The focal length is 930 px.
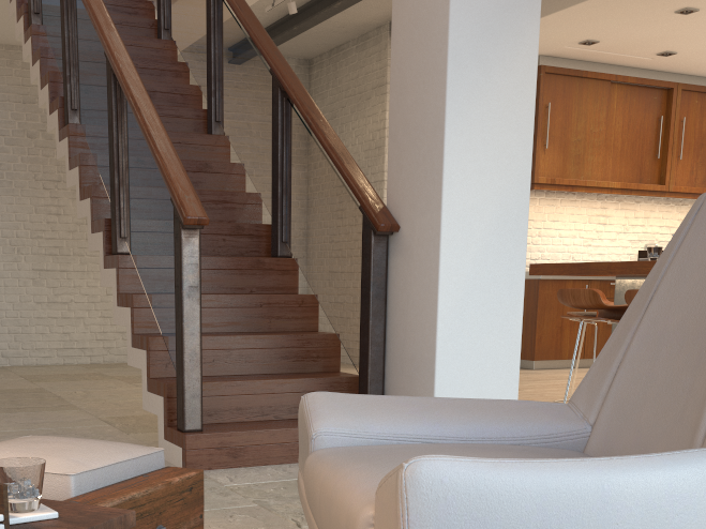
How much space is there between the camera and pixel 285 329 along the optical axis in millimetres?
4875

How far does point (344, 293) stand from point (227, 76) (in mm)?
1983

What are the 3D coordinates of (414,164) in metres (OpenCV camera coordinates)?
(0.26, -0.41, 4.22)

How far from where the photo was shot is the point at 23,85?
8863 mm

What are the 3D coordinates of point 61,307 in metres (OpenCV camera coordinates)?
(-2.79, 0.39, 8.95)

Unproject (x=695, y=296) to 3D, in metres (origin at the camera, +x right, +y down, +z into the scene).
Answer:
(0.70, 0.07, 1.99)

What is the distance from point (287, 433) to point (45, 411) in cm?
224

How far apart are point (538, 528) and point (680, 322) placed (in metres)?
0.80

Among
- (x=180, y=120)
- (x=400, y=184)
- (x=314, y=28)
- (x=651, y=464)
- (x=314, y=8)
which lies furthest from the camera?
(x=314, y=28)

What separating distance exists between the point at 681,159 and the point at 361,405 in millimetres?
8563

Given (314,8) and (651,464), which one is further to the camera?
(314,8)

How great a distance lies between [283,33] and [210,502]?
613cm

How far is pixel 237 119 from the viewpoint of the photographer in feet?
19.2

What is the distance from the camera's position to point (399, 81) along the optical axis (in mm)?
4351

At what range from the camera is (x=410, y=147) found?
425cm

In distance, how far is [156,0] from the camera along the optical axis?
23.2ft

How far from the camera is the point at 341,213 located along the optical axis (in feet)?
15.3

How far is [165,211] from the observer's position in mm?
4185

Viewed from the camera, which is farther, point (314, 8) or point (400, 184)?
point (314, 8)

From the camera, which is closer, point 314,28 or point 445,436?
point 445,436

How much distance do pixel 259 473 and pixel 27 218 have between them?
19.1ft

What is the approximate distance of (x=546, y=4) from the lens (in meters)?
7.94

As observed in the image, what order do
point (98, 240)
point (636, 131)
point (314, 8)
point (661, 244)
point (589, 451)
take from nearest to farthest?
point (589, 451) < point (98, 240) < point (314, 8) < point (636, 131) < point (661, 244)
